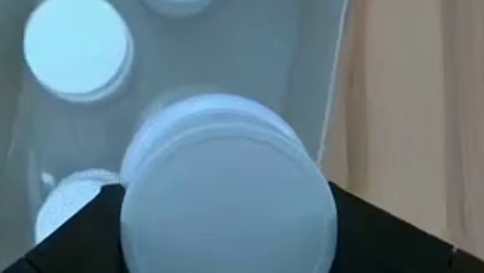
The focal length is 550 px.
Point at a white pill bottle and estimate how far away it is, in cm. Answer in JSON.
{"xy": [227, 211], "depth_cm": 9.1}
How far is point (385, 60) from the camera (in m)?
0.263
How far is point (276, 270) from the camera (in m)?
0.091
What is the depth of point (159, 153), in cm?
9.2
